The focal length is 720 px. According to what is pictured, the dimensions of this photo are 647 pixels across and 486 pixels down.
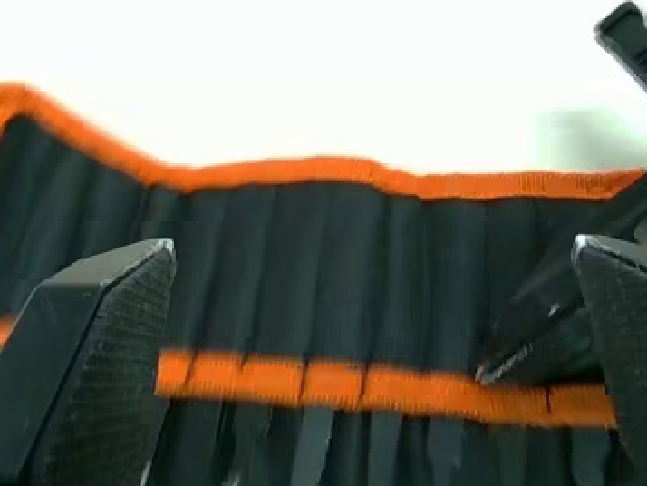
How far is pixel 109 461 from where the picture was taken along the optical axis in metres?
0.072

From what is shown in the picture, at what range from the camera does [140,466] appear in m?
0.085

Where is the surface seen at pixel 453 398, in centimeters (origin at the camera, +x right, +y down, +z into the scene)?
(3.1, 3.7, 17.3)

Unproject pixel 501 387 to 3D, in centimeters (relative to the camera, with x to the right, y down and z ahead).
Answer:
(4.2, 3.4, 17.3)

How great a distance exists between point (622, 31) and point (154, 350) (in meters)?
0.153

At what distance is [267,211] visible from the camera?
0.676 feet

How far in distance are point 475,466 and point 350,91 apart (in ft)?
0.394

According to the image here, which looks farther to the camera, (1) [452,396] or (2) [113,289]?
(1) [452,396]

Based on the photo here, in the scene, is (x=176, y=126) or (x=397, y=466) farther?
(x=176, y=126)

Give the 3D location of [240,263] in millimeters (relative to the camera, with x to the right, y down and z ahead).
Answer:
(-23, 6, 199)

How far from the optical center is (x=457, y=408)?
172 millimetres

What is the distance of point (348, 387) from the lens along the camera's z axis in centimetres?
17.5

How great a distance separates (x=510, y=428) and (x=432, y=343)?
0.089 feet

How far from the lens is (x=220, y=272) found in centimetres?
19.9

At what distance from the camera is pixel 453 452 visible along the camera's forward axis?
0.168 metres

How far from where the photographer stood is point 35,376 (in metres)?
0.062

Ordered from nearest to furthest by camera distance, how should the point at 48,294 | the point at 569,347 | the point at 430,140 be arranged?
the point at 48,294 < the point at 569,347 < the point at 430,140

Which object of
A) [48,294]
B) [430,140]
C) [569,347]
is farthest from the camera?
[430,140]

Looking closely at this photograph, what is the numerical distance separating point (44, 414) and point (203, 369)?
12.5 centimetres

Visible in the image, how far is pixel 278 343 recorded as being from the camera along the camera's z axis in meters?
0.184

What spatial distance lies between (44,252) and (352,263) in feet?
0.284
